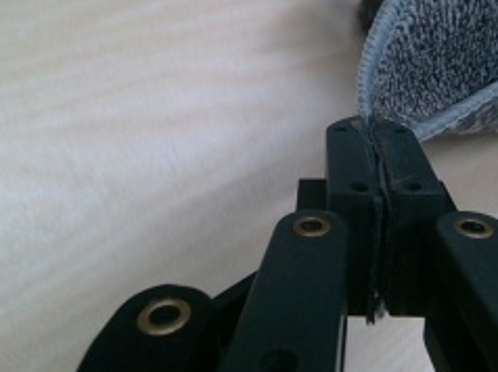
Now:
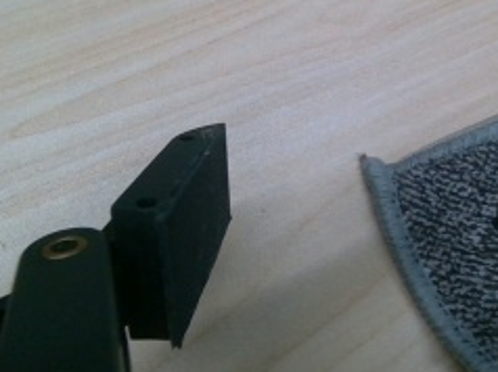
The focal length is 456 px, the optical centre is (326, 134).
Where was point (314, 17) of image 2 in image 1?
out of view
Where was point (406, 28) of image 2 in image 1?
out of view
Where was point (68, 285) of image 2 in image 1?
on the gripper
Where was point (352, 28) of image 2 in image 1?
out of view
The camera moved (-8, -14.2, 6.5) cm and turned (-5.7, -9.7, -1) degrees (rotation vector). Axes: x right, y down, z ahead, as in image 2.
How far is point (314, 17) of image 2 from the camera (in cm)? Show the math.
Same point in image 1: out of view, so can't triangulate
Depth ≈ 14.8 cm
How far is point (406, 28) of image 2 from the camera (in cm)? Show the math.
Same point in image 1: out of view, so can't triangulate
Depth ≈ 15.1 cm
